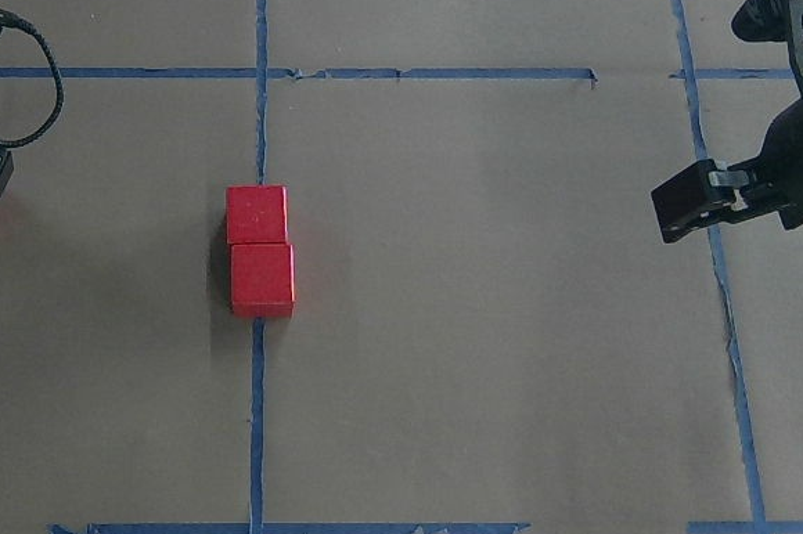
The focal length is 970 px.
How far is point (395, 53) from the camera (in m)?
0.904
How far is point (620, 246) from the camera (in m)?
0.845
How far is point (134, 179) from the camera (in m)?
0.858
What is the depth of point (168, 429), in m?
0.784
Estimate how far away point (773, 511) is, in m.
0.763
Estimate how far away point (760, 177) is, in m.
0.583
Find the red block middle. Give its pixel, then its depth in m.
(255, 212), 0.794 m
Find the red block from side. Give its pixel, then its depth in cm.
(262, 274), 77.9 cm
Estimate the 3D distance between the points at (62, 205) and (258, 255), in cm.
19.2
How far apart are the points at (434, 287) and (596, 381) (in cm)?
15.2
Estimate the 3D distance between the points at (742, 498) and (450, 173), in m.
0.349
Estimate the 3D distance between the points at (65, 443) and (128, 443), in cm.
5.0
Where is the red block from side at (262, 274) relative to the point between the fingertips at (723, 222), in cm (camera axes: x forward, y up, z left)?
8.8, -4.5, 33.1
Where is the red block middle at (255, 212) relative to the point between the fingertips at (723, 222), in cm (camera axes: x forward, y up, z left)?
10.3, 0.4, 33.7
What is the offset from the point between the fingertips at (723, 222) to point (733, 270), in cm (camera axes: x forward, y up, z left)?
13.8, -4.6, -7.1
